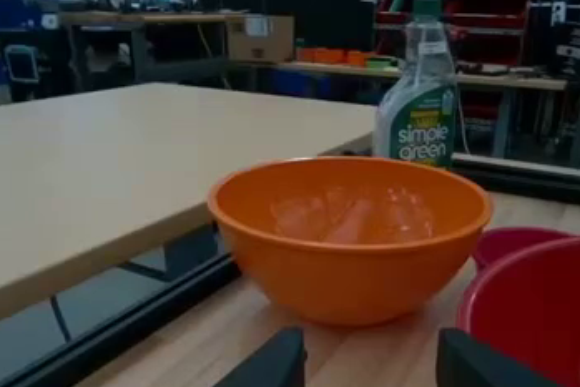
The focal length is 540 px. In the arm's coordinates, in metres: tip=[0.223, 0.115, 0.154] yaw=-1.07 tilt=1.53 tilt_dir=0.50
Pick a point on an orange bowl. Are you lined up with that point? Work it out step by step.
Orange bowl: pixel (351, 231)
Spot straight below the gripper: below the picture
Error right in the picture: about 0.005 m
Error up in the picture: about 0.387 m
Picture right, in the arm's axes = (cos(yaw), sin(yaw)) = (cos(-1.07), sin(-1.07)) = (0.480, -0.877)
Picture up, in the arm's axes = (-sin(yaw), cos(yaw)) = (0.877, 0.480)
Move = error right * picture right + error up * picture up = 0.005 * (0.480, -0.877) + 0.387 * (0.877, 0.480) = (0.342, 0.181) m
Goal = tip + move = (0.223, 0.115) + (0.342, 0.181) = (0.565, 0.296) m
Length of the move = sqrt(0.342^2 + 0.181^2) = 0.387 m
Lined up (within 0.02 m)? 0.387 >= 0.02, so no
